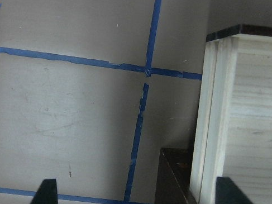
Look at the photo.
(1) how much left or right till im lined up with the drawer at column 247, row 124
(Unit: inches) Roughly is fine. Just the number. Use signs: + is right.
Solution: +6
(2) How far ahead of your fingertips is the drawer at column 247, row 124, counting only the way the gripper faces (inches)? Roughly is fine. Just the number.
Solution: 6
